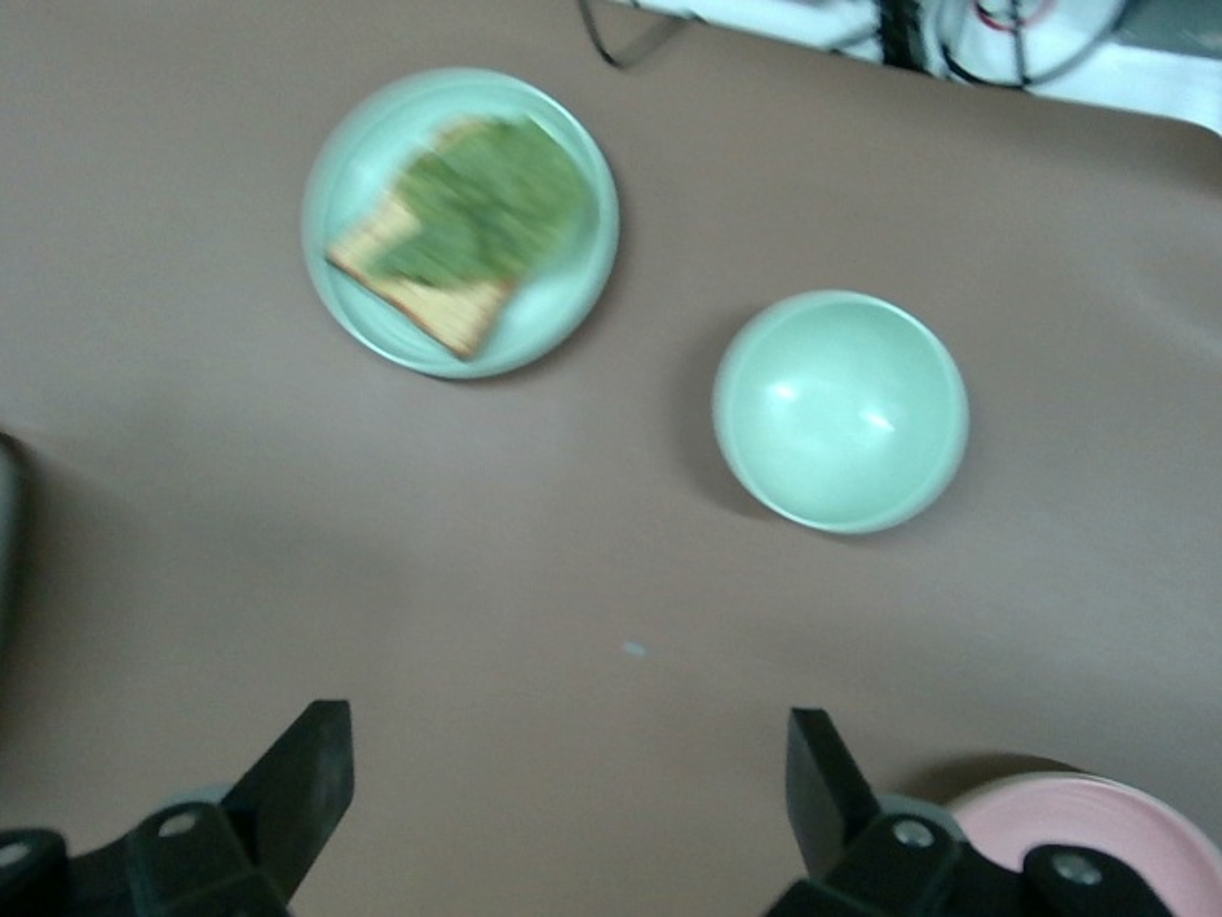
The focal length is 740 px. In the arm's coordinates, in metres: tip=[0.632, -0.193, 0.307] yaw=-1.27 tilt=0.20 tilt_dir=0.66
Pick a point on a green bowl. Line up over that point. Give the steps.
Green bowl: pixel (841, 409)
Spot straight below the gripper: (638, 614)
Error right in the picture: about 0.127 m
Error up in the picture: about 0.124 m
Picture right, in the arm's axes = (cos(yaw), sin(yaw)) = (cos(-1.27), sin(-1.27)) = (0.296, -0.955)
Picture up, in the arm's axes = (-sin(yaw), cos(yaw)) = (0.955, 0.296)
Move = error right * picture right + error up * picture up = 0.127 * (0.296, -0.955) + 0.124 * (0.955, 0.296) = (0.156, -0.085) m
New position = tip + move = (0.632, -0.193) + (0.156, -0.085) = (0.788, -0.278) m
Distance to move = sqrt(0.156^2 + (-0.085)^2) = 0.178 m
Already lined up (within 0.02 m)? 0.178 >= 0.02, so no
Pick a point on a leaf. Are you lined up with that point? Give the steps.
Leaf: pixel (478, 191)
Spot straight below the gripper: (638, 614)
Error right in the picture: about -0.094 m
Error up in the picture: about 0.267 m
Picture right, in the arm's axes = (cos(yaw), sin(yaw)) = (cos(-1.27), sin(-1.27)) = (0.296, -0.955)
Picture up, in the arm's axes = (-sin(yaw), cos(yaw)) = (0.955, 0.296)
Move = error right * picture right + error up * picture up = -0.094 * (0.296, -0.955) + 0.267 * (0.955, 0.296) = (0.227, 0.169) m
New position = tip + move = (0.632, -0.193) + (0.227, 0.169) = (0.859, -0.024) m
Distance to move = sqrt(0.227^2 + 0.169^2) = 0.283 m
Lined up (within 0.02 m)? 0.283 >= 0.02, so no
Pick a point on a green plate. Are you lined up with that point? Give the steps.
Green plate: pixel (354, 184)
Spot straight below the gripper: (638, 614)
Error right in the picture: about -0.182 m
Error up in the picture: about 0.286 m
Picture right, in the arm's axes = (cos(yaw), sin(yaw)) = (cos(-1.27), sin(-1.27)) = (0.296, -0.955)
Picture up, in the arm's axes = (-sin(yaw), cos(yaw)) = (0.955, 0.296)
Move = error right * picture right + error up * picture up = -0.182 * (0.296, -0.955) + 0.286 * (0.955, 0.296) = (0.219, 0.258) m
New position = tip + move = (0.632, -0.193) + (0.219, 0.258) = (0.851, 0.065) m
Distance to move = sqrt(0.219^2 + 0.258^2) = 0.338 m
Lined up (within 0.02 m)? 0.338 >= 0.02, so no
